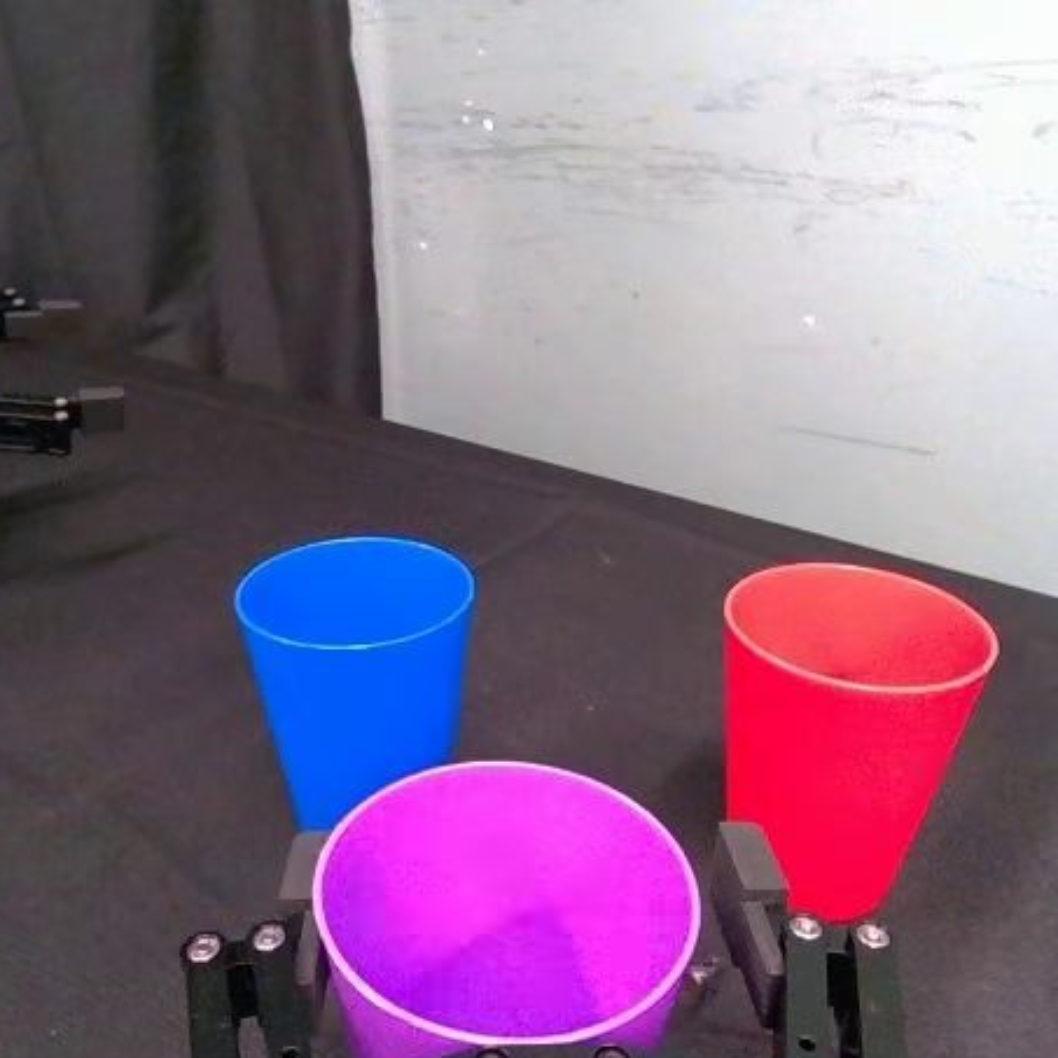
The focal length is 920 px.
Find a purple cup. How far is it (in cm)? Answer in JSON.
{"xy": [503, 905], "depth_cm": 18.8}
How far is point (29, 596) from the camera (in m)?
0.418
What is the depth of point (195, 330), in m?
0.915
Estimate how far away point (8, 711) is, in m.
0.337
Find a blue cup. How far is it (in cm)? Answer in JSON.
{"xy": [353, 620], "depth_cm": 28.4}
